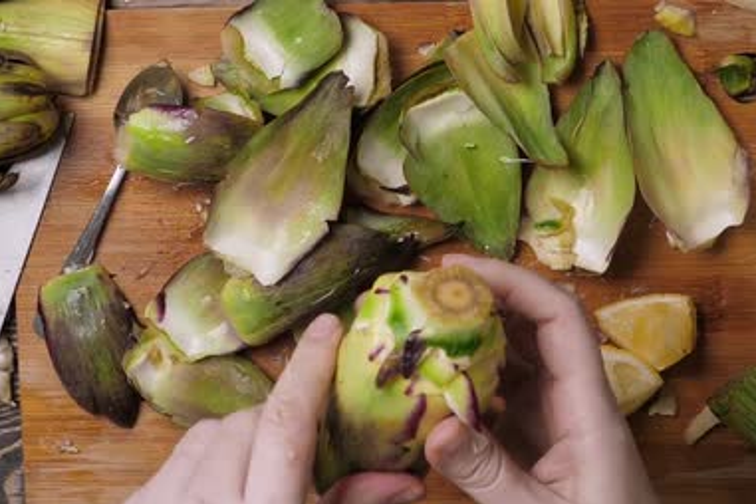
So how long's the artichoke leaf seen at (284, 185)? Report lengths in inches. Somewhere around 3.2 inches.
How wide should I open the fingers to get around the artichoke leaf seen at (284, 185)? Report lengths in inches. My estimate is 1.7 inches.
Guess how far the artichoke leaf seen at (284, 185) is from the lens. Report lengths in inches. 28.4 inches from the camera.
